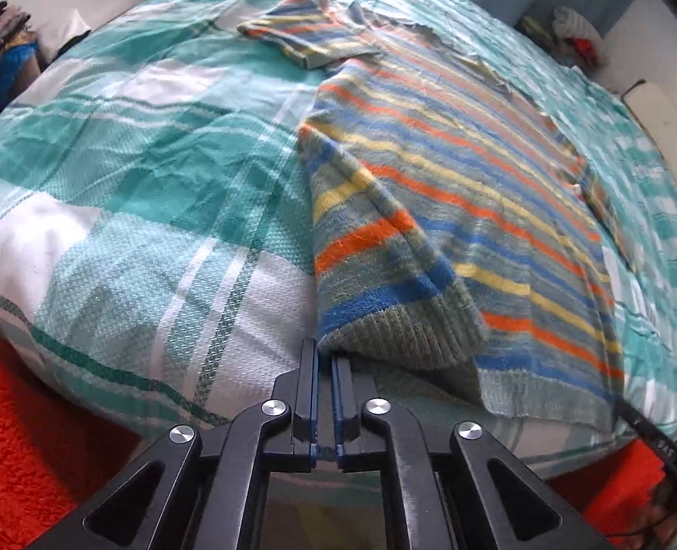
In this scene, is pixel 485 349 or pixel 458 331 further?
pixel 485 349

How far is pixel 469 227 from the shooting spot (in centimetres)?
17.4

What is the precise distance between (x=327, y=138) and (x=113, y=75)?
222 mm

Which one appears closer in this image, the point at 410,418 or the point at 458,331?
the point at 410,418

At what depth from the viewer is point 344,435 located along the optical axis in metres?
0.075

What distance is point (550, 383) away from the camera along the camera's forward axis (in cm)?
14.8

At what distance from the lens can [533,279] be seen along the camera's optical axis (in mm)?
174

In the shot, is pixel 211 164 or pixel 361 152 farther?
pixel 361 152

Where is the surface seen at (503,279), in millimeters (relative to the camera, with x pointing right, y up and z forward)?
(102, -3, 163)

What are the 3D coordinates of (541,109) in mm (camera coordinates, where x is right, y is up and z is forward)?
(373, 295, 381)

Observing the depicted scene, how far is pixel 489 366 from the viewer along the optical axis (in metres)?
0.136

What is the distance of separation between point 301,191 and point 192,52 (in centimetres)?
21.1

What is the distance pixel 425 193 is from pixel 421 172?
18 millimetres

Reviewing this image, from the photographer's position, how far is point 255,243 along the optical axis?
13.0 cm

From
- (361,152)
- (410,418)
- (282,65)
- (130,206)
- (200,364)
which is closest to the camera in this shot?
(410,418)

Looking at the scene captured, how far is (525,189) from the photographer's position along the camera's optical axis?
0.737 feet

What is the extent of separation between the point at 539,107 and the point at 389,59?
334 mm

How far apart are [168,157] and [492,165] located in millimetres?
248

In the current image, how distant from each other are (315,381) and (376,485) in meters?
0.076

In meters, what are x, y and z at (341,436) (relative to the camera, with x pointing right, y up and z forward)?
(0.001, -0.045, 0.075)

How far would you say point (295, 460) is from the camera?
0.065 m

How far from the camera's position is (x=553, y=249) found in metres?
0.202

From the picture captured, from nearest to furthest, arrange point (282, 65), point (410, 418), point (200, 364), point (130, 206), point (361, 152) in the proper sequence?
point (410, 418)
point (200, 364)
point (130, 206)
point (361, 152)
point (282, 65)
